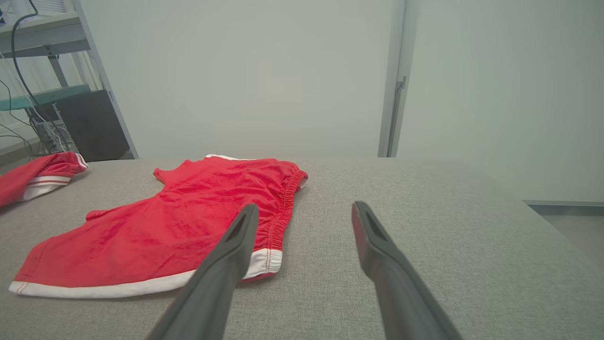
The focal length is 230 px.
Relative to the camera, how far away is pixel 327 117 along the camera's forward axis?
78.9 centimetres

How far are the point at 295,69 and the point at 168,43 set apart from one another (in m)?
0.416

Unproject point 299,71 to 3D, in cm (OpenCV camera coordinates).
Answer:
(-0.5, -37.4, 72.7)

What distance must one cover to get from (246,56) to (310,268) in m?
0.713

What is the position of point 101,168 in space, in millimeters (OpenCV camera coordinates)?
(-470, -51, 535)

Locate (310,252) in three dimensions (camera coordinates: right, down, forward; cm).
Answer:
(1.1, 7.3, 27.0)

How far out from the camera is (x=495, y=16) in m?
0.597

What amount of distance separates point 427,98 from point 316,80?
35.7 centimetres

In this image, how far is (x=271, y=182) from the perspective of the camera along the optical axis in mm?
375

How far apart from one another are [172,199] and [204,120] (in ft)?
1.882

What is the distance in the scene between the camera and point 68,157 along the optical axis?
1.581 feet

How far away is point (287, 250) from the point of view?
273 millimetres

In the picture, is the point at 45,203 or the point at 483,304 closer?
the point at 483,304

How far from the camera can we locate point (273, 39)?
0.690 m

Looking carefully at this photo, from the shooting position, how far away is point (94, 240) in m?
0.289

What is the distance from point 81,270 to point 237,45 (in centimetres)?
70.8

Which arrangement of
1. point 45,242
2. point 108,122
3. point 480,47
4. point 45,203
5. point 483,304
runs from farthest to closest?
point 108,122 → point 480,47 → point 45,203 → point 45,242 → point 483,304

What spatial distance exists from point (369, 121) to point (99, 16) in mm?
939

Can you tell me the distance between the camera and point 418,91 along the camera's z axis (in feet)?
2.354

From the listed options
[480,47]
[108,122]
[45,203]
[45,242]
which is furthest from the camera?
[108,122]

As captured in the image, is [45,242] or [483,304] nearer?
[483,304]

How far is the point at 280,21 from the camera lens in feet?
2.182
